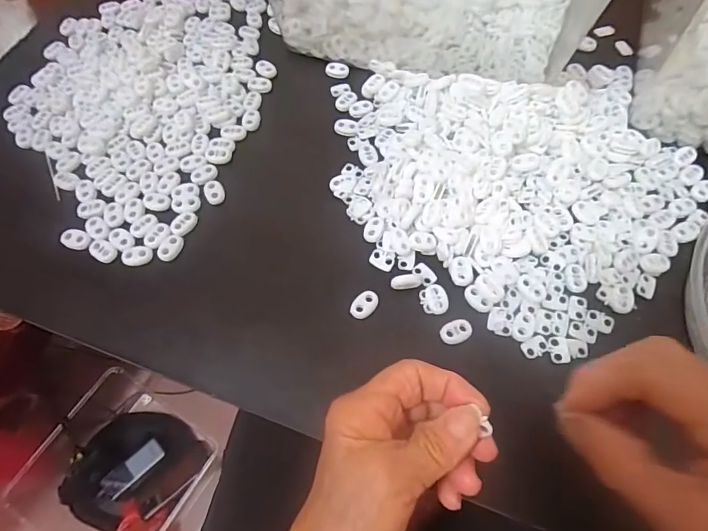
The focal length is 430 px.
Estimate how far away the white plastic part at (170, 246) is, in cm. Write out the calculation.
Opposite edges: (180, 236), (161, 260)
Physical size ≈ 2.4 cm
Apparent size = sqrt((180 - 161)^2 + (260 - 236)^2) = 31 px
Distance from the camera = focal length * physical size / apparent size = 430 * 2.4 / 31 = 33.3 cm
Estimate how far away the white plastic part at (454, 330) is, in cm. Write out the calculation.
Opposite edges: (439, 331), (472, 331)
Physical size ≈ 2.3 cm
Apparent size = 472 - 439 = 33 px
Distance from the camera = focal length * physical size / apparent size = 430 * 2.3 / 33 = 30.0 cm
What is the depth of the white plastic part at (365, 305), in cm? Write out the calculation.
Opposite edges: (374, 292), (355, 318)
Physical size ≈ 2.4 cm
Apparent size = sqrt((374 - 355)^2 + (318 - 292)^2) = 32 px
Distance from the camera = focal length * physical size / apparent size = 430 * 2.4 / 32 = 32.2 cm
